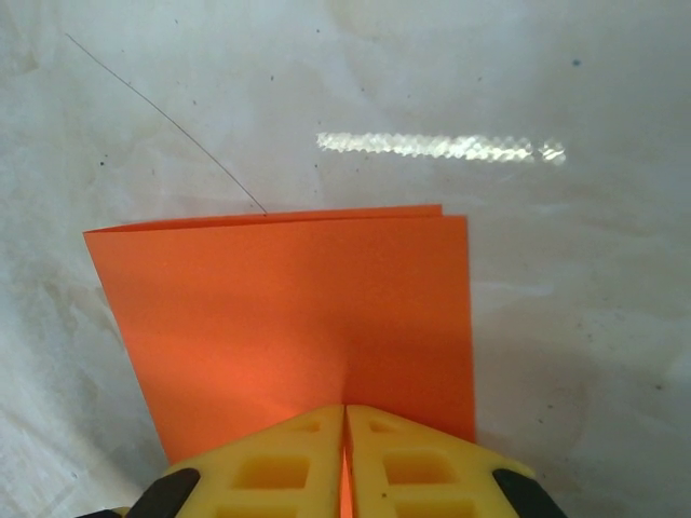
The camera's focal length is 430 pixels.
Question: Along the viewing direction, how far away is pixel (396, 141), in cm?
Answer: 7.0 centimeters

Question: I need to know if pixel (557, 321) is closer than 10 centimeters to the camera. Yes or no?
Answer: yes

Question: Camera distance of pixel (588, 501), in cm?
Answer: 7.0 centimeters

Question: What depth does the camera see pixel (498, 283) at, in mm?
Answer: 68 millimeters

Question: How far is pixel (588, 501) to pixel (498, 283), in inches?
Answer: 1.6 inches

